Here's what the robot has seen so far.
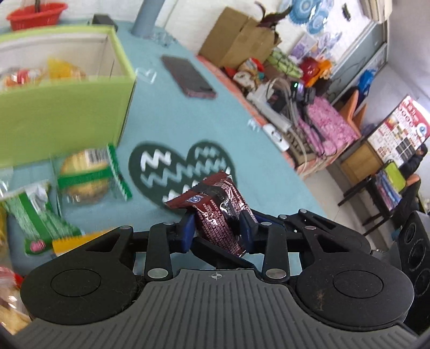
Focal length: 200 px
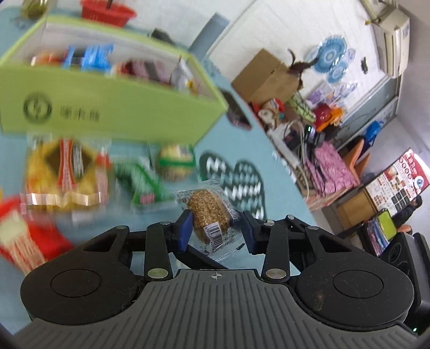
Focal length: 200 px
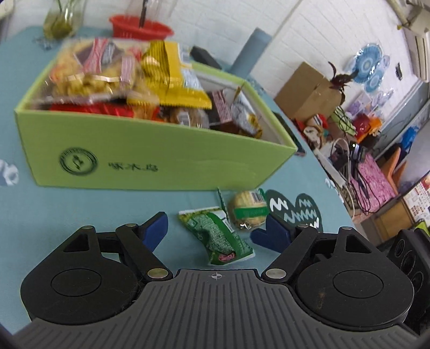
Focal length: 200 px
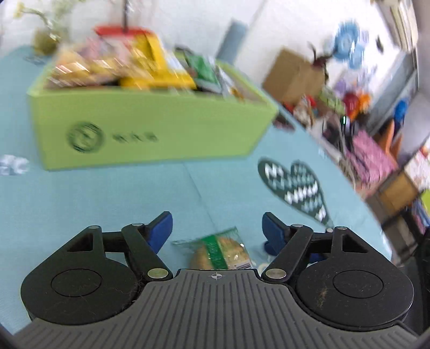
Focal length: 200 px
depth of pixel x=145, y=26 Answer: about 0.514 metres
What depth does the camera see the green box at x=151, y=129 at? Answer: about 0.190 metres
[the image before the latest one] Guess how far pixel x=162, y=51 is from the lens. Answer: about 0.191 metres
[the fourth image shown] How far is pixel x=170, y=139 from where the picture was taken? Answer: about 0.212 metres
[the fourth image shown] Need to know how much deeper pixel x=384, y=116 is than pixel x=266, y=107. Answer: about 1.869 metres
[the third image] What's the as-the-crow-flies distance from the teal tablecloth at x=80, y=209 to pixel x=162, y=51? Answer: about 0.186 metres
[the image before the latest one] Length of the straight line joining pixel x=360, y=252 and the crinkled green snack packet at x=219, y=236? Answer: about 0.127 metres
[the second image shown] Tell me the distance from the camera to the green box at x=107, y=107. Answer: about 0.181 metres
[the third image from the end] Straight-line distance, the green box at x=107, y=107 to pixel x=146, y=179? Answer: about 0.089 metres
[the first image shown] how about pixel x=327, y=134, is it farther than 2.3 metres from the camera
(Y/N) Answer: N
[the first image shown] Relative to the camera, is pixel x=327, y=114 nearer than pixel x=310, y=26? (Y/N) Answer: N
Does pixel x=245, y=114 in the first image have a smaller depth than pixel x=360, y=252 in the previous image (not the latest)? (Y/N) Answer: N
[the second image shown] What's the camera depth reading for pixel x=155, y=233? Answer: about 0.090 metres
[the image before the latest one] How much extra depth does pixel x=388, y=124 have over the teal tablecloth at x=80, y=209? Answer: about 1.432 metres
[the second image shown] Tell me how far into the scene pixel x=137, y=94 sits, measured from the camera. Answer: about 0.186 metres
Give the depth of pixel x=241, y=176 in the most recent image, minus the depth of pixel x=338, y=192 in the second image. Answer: -1.072 metres
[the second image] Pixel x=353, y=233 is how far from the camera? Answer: about 1.876 metres
